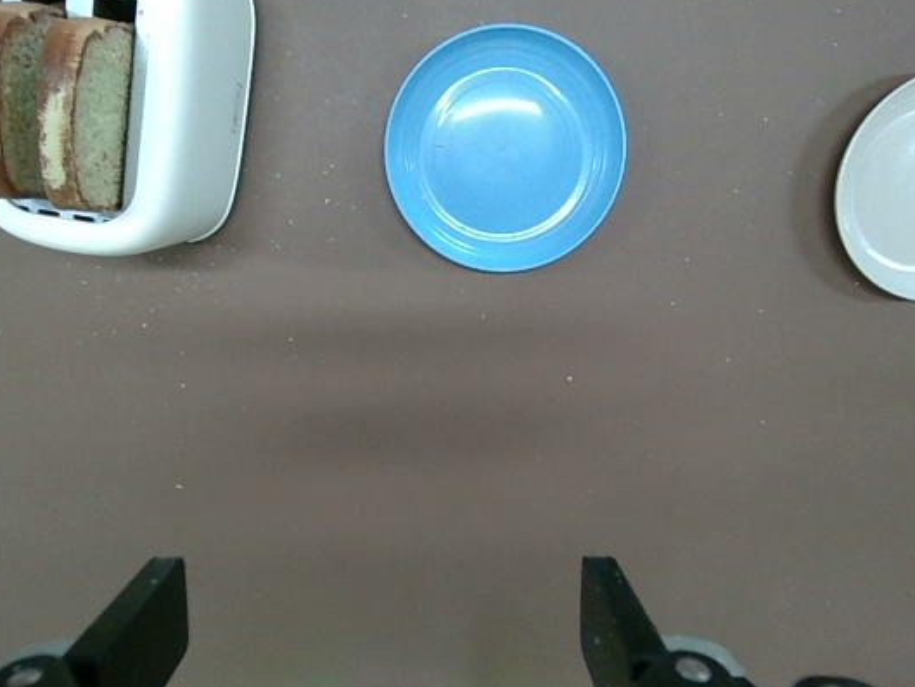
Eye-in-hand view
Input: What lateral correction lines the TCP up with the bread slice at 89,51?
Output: left 16.6 cm
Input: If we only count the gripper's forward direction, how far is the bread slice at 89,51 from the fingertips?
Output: 19.6 cm
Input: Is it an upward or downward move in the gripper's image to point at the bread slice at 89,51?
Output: up
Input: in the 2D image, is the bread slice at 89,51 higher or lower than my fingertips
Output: higher
